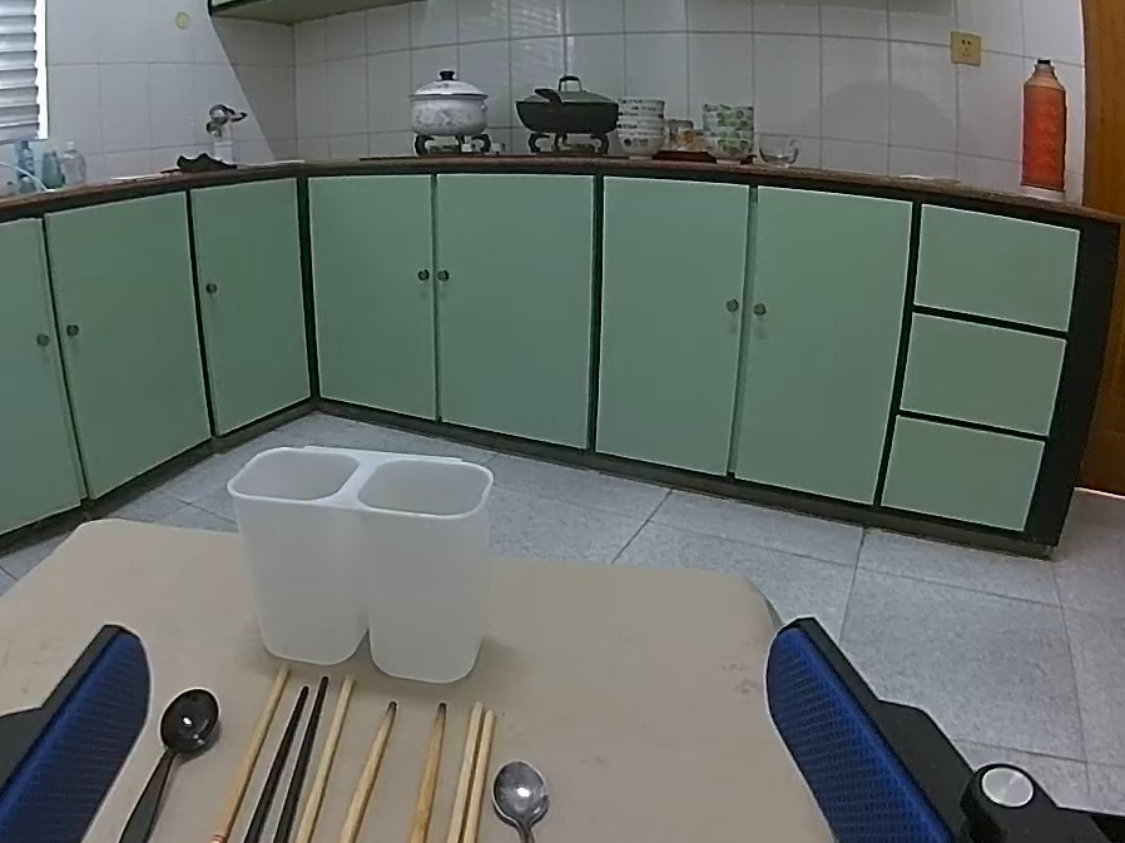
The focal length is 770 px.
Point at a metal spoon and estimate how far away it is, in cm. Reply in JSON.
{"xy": [516, 789], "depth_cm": 35.2}
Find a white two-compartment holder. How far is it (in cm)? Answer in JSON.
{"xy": [356, 540], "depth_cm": 41.8}
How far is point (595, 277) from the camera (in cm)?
177.2
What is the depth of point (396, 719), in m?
0.41
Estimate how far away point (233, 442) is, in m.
2.12
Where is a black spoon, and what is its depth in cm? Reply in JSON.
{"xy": [189, 722], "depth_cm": 38.8}
